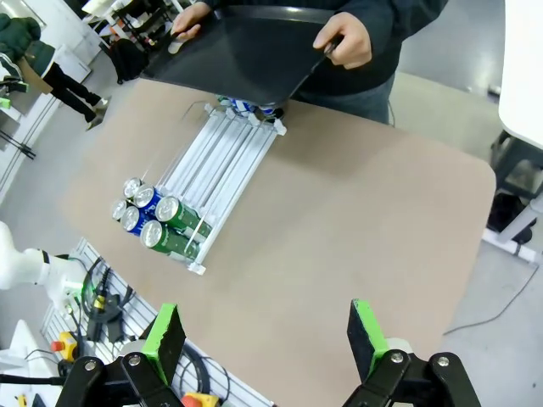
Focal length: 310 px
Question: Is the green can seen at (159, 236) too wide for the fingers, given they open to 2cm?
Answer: yes

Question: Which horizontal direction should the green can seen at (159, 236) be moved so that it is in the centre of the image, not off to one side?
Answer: right

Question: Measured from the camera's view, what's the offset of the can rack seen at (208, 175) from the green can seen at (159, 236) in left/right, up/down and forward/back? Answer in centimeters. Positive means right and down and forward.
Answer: 5, -13, 19

